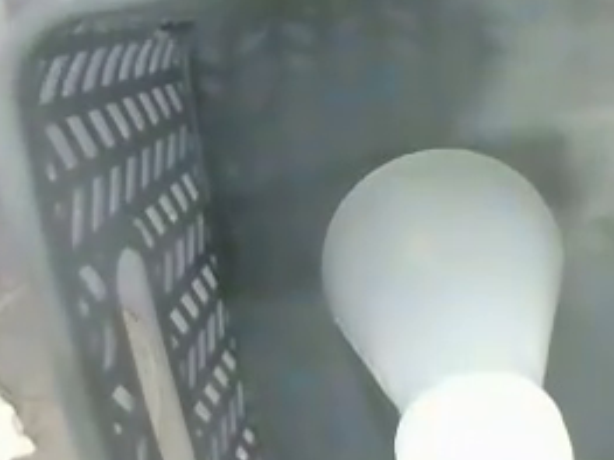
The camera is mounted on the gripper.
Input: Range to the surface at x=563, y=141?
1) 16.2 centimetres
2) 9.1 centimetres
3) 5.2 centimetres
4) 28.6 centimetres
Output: 4
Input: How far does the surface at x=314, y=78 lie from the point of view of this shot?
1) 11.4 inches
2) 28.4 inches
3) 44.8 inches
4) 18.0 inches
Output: 1
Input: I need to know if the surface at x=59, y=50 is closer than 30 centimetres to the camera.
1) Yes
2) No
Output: 1
